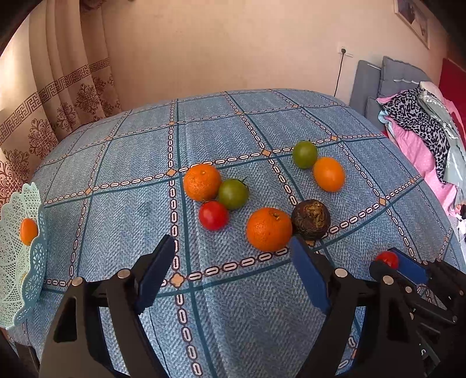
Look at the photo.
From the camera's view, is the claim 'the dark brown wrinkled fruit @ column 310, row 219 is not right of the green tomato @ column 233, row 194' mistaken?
Yes.
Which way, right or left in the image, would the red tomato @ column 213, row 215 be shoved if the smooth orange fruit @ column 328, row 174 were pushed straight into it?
Left.
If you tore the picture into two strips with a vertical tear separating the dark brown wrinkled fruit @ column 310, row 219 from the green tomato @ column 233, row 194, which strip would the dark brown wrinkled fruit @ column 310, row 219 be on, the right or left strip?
Right.
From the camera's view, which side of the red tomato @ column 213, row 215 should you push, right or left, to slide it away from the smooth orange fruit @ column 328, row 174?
Right.
